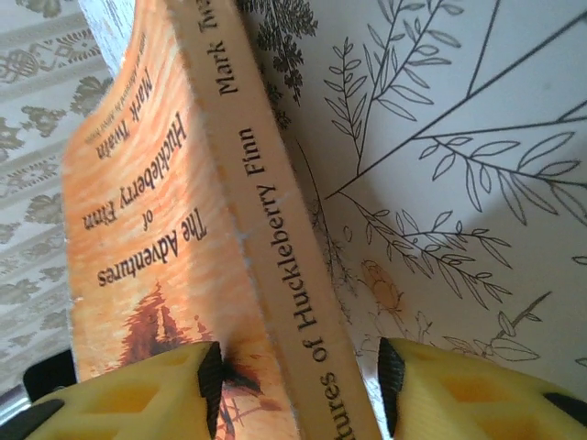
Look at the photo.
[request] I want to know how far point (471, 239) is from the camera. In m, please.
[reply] It's roughly 0.072 m from the lens.
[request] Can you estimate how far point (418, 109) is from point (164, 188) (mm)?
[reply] Around 74 mm.
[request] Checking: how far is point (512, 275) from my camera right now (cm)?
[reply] 6.8 cm, roughly.
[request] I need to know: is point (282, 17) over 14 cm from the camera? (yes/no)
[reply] No.
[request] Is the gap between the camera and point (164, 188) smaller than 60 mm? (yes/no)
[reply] No.
